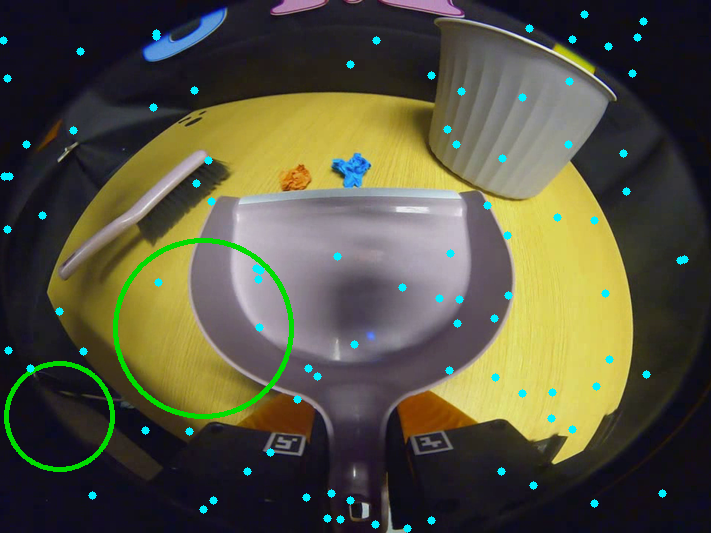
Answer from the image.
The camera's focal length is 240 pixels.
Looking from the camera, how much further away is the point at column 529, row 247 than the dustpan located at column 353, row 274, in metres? About 0.055m.
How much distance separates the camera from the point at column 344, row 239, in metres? About 0.173m.
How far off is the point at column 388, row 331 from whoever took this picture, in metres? About 0.155m.
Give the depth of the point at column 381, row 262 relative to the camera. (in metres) About 0.170m.
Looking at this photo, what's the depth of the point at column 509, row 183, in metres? About 0.229m.
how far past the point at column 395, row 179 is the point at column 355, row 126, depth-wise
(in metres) About 0.074m.
